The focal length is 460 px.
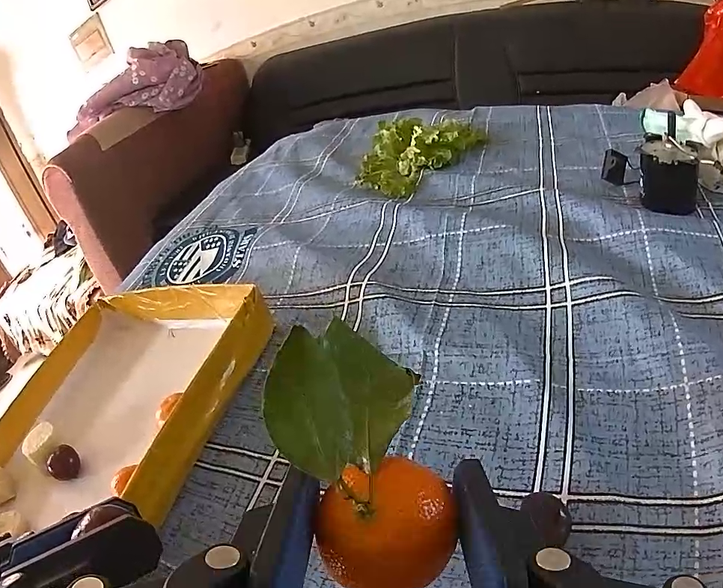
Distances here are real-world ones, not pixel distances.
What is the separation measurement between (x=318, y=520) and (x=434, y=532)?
0.091ft

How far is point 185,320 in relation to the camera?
40.1 centimetres

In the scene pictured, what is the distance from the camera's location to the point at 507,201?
0.395 metres

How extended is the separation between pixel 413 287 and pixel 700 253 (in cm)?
22.4

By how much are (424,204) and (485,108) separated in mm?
284

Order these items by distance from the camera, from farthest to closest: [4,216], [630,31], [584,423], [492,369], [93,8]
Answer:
1. [4,216]
2. [93,8]
3. [630,31]
4. [492,369]
5. [584,423]

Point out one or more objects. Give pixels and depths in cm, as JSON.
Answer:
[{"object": "plaid tablecloth", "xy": [651, 374], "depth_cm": 21.9}]

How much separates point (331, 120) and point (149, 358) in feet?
4.490

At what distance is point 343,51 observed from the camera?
1487mm

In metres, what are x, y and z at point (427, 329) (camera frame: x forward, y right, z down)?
(0.299, 0.043, 0.023)

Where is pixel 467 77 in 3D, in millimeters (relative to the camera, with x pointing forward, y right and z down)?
(1318, 323, -694)

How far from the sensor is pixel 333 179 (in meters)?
0.575

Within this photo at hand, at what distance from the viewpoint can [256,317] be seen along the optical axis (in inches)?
13.22

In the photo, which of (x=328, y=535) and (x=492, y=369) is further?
(x=492, y=369)

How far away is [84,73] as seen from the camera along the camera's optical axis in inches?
81.16

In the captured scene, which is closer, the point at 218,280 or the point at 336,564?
the point at 336,564

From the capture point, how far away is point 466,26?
4.197 feet

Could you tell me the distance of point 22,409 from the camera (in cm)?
33.7
